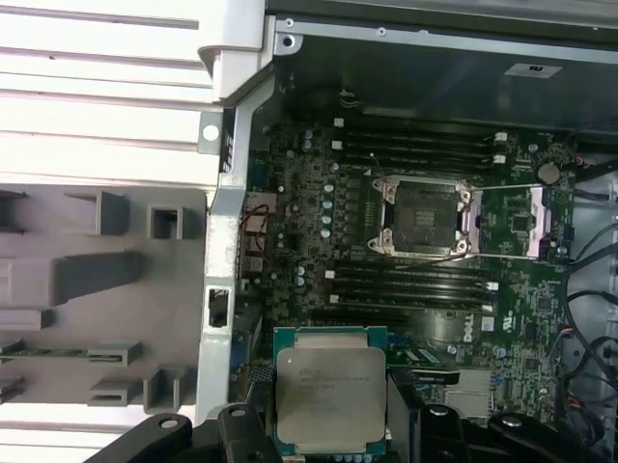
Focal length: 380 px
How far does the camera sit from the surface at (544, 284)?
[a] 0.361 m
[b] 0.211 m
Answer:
a
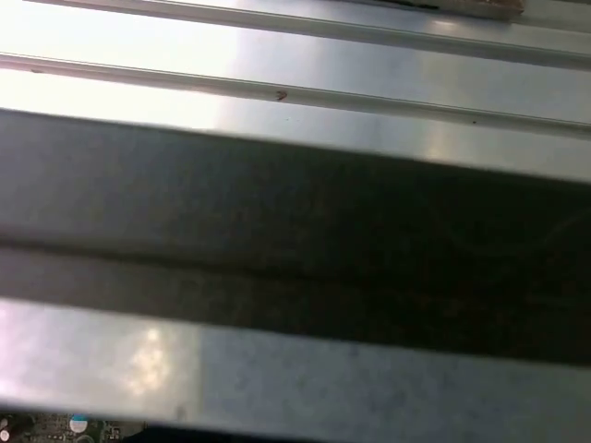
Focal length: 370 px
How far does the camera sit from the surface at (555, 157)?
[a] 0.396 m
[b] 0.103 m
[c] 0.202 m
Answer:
c
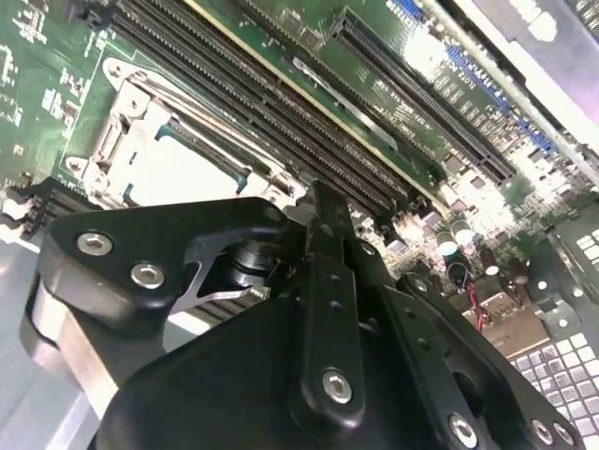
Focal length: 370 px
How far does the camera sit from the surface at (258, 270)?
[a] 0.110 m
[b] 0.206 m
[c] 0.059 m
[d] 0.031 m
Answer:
a
